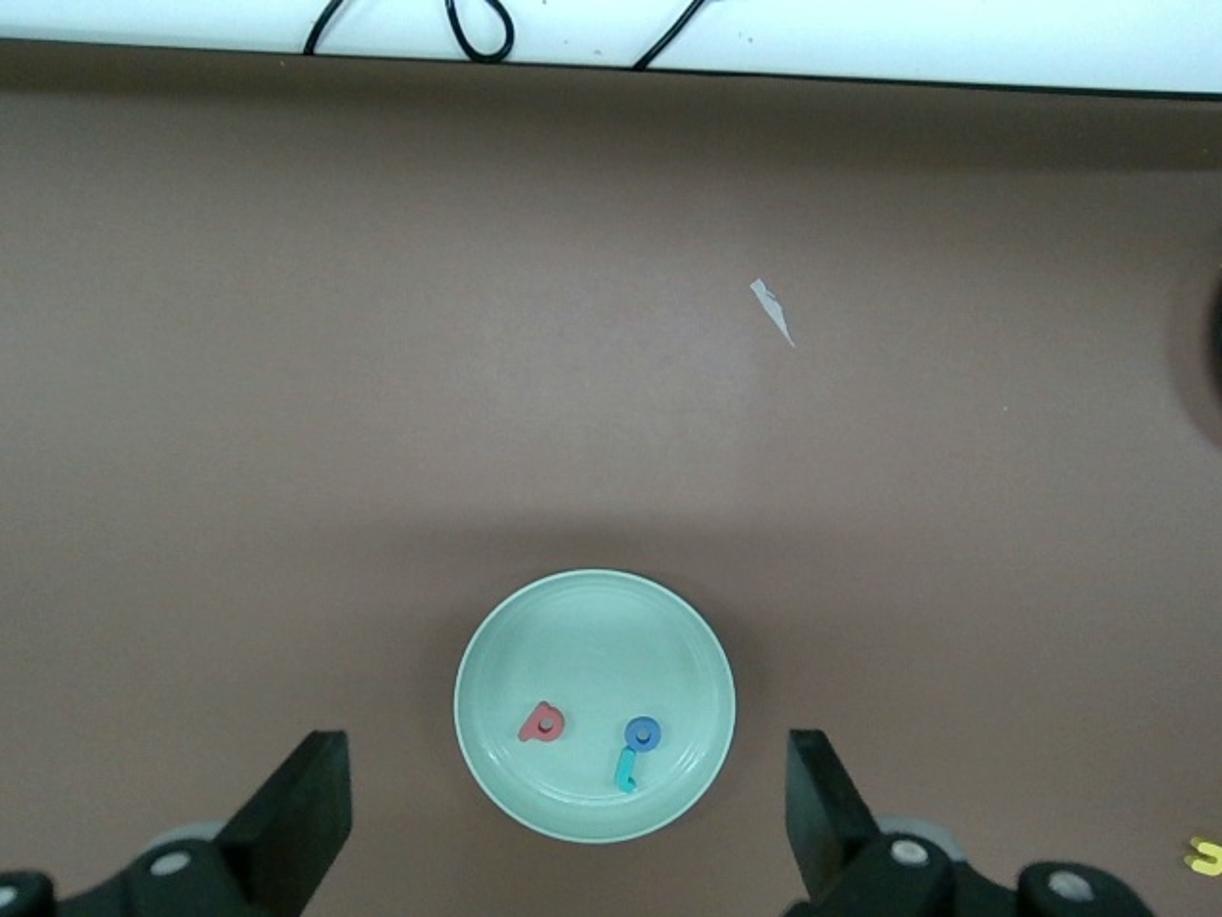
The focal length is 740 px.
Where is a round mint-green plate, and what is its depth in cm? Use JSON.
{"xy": [600, 644], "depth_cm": 53.7}
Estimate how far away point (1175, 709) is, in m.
0.544
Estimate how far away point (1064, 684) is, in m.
0.543
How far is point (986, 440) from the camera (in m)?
0.533
